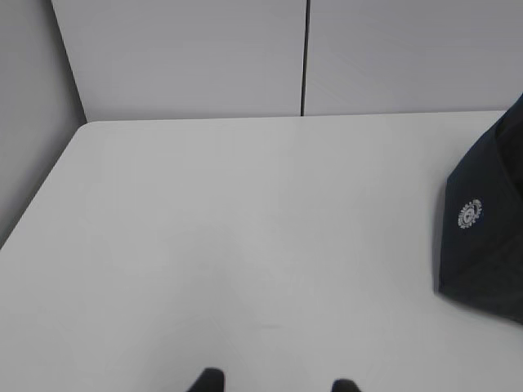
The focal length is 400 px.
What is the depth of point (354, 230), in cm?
45.1
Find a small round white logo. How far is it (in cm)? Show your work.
Pixel: (470, 212)
Edge pixels: (458, 225), (481, 202)
Apparent size = √((481 - 458)² + (225 - 202)²) = 33 px
True size ≈ 3.3 cm
Distance from the camera = focal length · true size / apparent size = 400 · 3.3 / 33 = 40.0 cm
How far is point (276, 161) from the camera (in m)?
0.552
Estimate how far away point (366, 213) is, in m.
0.470
